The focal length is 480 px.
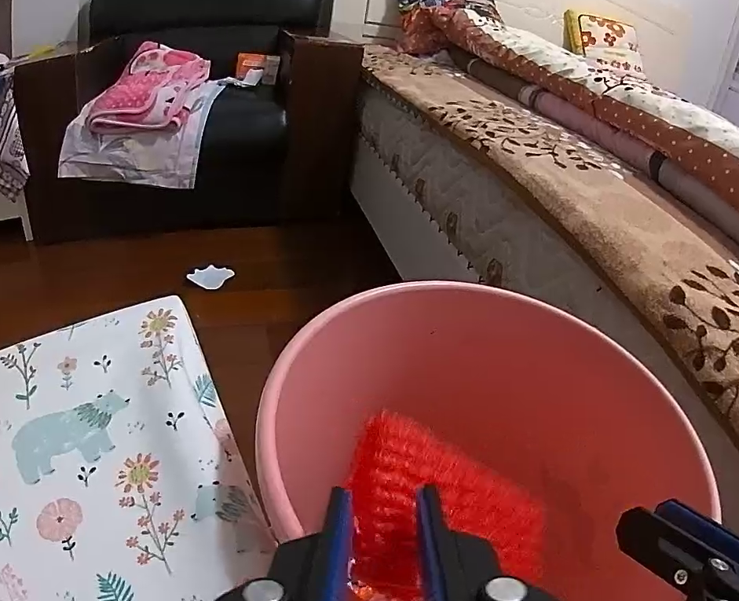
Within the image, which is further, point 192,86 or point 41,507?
point 192,86

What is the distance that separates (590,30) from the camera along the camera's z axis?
1.675 meters

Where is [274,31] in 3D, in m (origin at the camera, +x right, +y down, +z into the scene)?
(-0.322, -0.924, 1.446)

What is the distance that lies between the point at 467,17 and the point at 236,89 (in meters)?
0.690

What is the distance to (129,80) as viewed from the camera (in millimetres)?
1093

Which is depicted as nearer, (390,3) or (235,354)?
(235,354)

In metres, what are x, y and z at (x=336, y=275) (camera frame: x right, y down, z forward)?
(-0.082, -0.063, 1.205)

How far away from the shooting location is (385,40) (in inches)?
64.38

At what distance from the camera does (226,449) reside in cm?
20.6

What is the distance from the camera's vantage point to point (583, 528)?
276mm

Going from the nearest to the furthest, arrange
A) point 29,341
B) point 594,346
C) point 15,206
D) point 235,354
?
1. point 29,341
2. point 594,346
3. point 235,354
4. point 15,206

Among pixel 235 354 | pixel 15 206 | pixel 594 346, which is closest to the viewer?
pixel 594 346

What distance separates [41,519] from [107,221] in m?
1.224

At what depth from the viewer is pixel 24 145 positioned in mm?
992

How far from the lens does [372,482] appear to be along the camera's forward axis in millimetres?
126

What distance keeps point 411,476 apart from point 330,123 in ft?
3.978

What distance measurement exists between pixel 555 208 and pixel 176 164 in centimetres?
92.3

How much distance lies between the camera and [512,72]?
104.8 centimetres

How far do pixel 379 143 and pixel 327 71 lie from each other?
0.242 meters

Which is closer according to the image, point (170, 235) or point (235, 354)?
point (235, 354)

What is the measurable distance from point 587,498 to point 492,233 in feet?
1.599

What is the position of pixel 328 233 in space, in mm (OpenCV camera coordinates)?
(-115, -191, 1366)

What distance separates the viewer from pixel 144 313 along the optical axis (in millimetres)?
261
